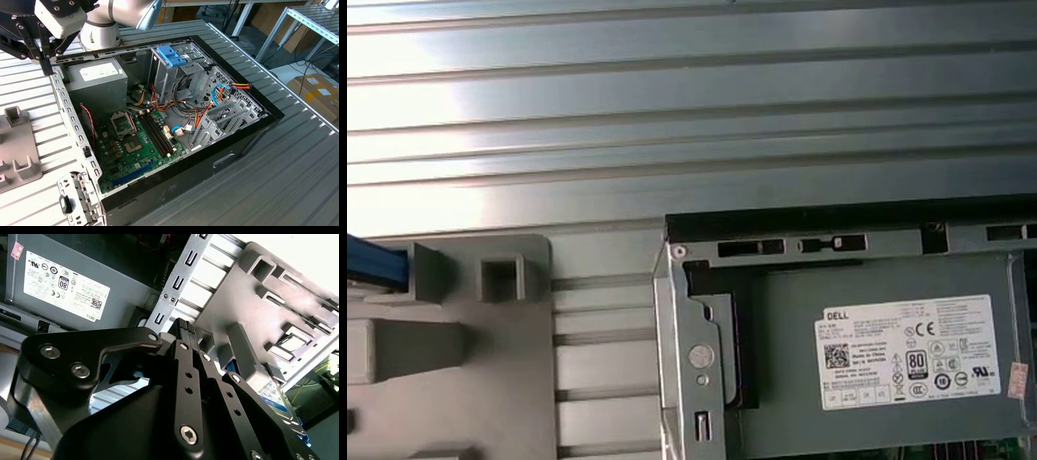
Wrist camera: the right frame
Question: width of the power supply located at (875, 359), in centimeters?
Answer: 7.7 cm

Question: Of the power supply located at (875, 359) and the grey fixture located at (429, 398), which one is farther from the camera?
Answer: the grey fixture

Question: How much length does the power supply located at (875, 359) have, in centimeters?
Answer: 11.8 cm

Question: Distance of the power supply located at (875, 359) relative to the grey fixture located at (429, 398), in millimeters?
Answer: 292 mm

